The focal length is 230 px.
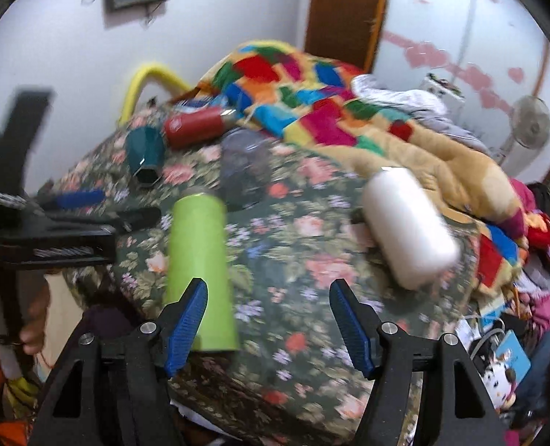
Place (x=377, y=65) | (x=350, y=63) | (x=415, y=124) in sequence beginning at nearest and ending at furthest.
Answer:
(x=415, y=124) < (x=377, y=65) < (x=350, y=63)

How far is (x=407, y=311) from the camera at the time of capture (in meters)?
0.225

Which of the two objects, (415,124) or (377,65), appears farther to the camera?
(377,65)

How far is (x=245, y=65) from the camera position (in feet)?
2.151

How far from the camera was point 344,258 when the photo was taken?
26.4 cm

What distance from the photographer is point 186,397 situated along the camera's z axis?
284mm

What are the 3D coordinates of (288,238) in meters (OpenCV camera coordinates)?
(0.016, 0.019, 0.276)

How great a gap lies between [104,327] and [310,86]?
98.2 centimetres

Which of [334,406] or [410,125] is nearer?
[334,406]

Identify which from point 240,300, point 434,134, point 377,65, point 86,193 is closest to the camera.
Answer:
point 86,193

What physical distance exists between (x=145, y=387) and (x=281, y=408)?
19.2 cm

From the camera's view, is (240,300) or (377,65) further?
(377,65)

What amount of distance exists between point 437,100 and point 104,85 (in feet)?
5.497

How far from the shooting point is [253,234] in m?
0.277

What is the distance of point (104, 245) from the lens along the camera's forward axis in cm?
9.5

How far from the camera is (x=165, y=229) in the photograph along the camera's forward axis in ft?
0.901

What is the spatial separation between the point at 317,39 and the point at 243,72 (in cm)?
225.8

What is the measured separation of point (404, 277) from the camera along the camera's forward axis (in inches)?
8.35

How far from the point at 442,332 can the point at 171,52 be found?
5.755ft

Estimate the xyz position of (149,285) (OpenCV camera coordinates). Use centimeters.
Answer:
(-14.7, 7.3, 23.0)

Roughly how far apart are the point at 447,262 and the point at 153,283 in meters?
0.327

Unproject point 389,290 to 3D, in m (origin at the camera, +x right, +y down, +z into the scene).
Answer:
(0.139, 0.081, 0.241)

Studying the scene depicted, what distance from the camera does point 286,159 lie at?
35.8cm
